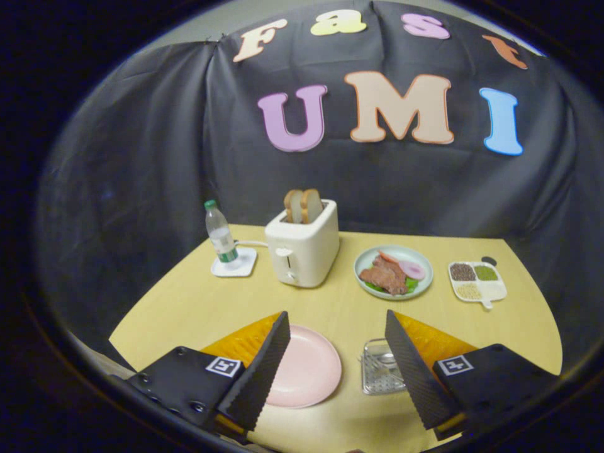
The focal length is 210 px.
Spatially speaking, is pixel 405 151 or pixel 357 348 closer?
pixel 357 348

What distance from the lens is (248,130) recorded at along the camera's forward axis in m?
0.700

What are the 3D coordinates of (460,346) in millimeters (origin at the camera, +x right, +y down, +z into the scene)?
(76, 71, 63)

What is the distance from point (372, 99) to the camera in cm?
48.3

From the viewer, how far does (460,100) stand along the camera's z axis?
0.356 metres

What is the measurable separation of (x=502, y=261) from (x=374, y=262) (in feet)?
1.412

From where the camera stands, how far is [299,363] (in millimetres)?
285

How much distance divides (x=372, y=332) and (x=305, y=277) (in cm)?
20.3

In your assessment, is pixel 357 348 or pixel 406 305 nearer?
pixel 357 348

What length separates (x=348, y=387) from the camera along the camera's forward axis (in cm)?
23.1

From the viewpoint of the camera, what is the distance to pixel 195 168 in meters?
0.837

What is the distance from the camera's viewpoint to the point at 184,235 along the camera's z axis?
93.7 centimetres

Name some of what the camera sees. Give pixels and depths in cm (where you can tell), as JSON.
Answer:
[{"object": "square silver wire cutlery holder", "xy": [380, 369]}, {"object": "yellow table", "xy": [201, 307], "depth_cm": 44.3}, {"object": "round pink plate", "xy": [307, 372], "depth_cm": 26.7}]

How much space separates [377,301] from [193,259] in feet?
1.997

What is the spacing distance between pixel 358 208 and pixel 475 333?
0.585 metres

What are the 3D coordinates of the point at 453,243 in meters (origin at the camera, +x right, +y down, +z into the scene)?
(0.493, 0.060, 0.541)

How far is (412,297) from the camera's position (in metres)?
0.388

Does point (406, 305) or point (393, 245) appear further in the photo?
point (393, 245)
